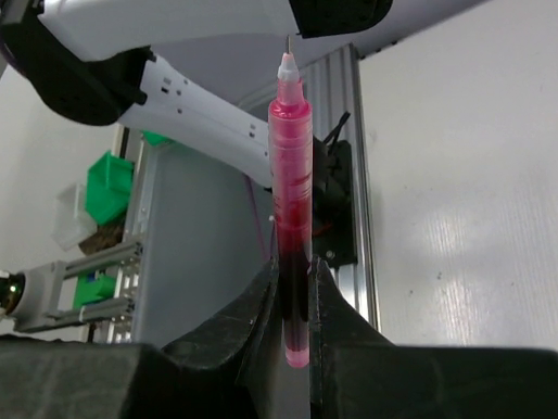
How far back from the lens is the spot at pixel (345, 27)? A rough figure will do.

28 centimeters.

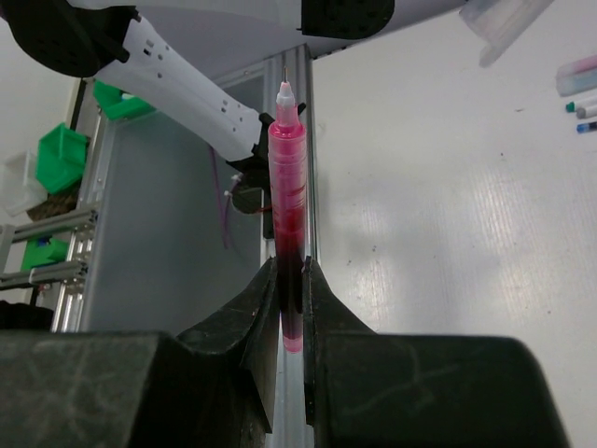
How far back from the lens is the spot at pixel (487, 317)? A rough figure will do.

45 centimeters.

